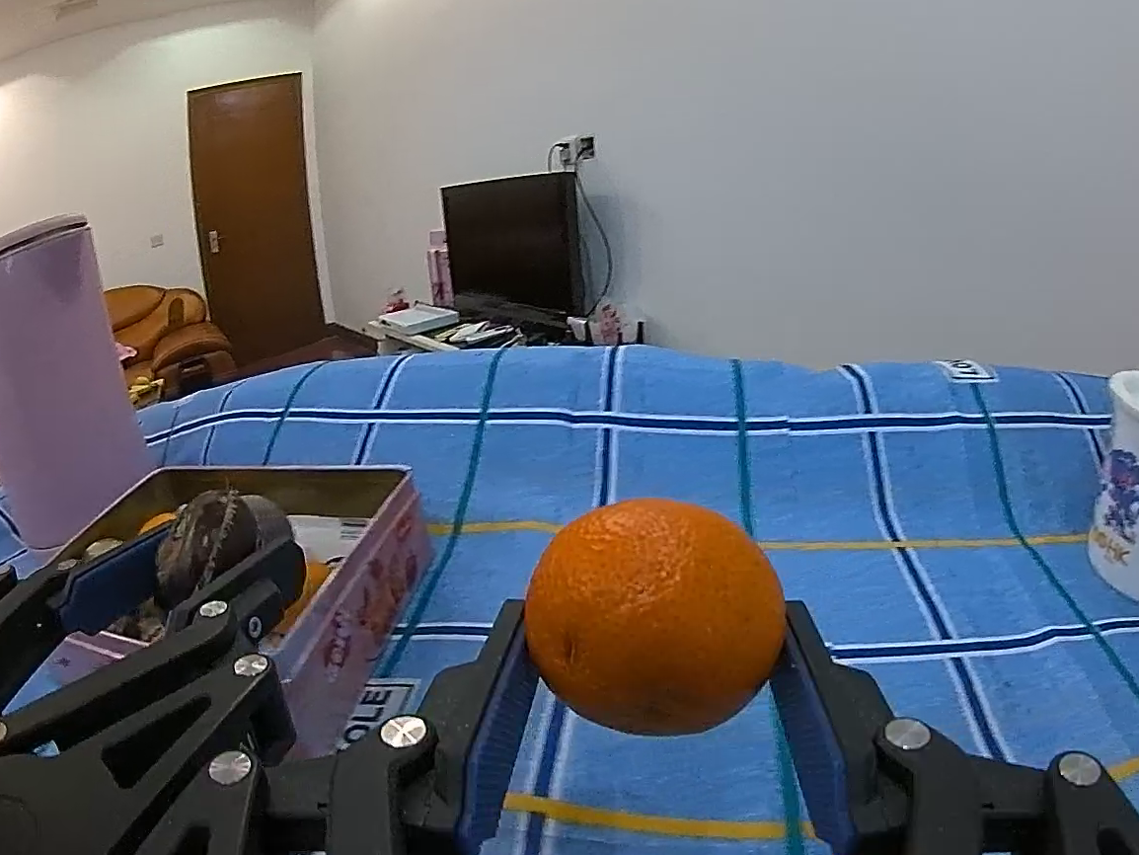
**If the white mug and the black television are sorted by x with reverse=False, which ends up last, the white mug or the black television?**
the white mug

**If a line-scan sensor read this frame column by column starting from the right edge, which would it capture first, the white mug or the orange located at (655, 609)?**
the white mug

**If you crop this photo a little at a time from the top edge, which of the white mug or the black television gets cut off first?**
the black television

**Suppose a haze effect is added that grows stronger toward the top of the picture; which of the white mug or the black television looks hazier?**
the black television

